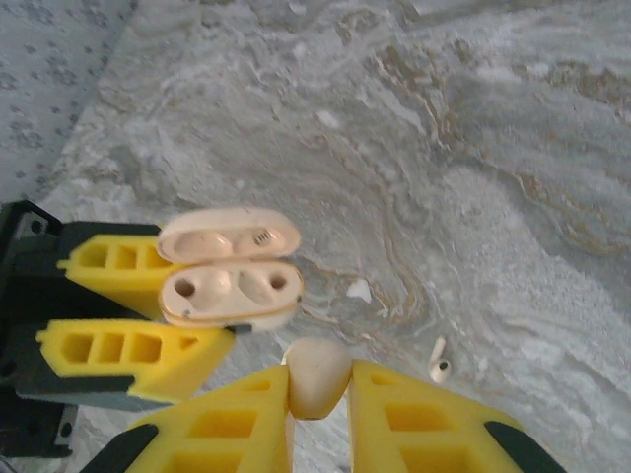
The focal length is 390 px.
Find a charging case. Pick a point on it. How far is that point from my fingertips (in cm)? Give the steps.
Where the fingertips would meet: pixel (321, 382), depth ~ 9.4 cm
Charging case: pixel (233, 294), depth ~ 13.3 cm
Ahead = object depth - fingertip depth = 13.3 - 9.4 = 3.9 cm
Right of the fingertips ~ -3.0 cm
Down from the fingertips ~ -1.6 cm
Distance = sqrt(ahead**2 + right**2 + down**2) = sqrt(3.9**2 + (-3.0)**2 + (-1.6)**2) = 5.2 cm
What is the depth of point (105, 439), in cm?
37.3
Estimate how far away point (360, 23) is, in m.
0.412
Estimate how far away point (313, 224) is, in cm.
35.5
